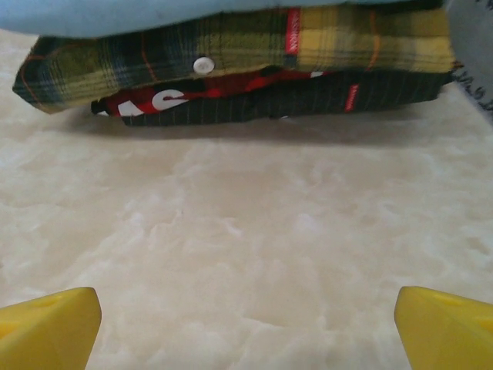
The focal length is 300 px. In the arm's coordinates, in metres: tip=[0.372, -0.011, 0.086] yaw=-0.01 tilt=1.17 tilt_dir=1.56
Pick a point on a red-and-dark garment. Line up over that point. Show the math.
Red-and-dark garment: pixel (223, 84)
Spot straight below the gripper: (248, 358)
Error right in the image ≈ -0.018 m
Error up in the image ≈ 0.181 m
Image right, in the arm's axes = (cos(yaw), sin(yaw)) = (cos(-0.01), sin(-0.01)) = (1.000, -0.010)
Image up, in the arm's axes = (-sin(yaw), cos(yaw)) = (0.010, 1.000)
Move = error right × image right + error up × image up = -0.018 × (1.000, -0.010) + 0.181 × (0.010, 1.000) = (-0.016, 0.181) m
New position = tip + move = (0.372, -0.011) + (-0.016, 0.181) = (0.356, 0.170) m
Length of the move = √((-0.016)² + 0.181²) = 0.182 m
Lined up to begin with (within 0.02 m)? 0.182 ≥ 0.02, so no
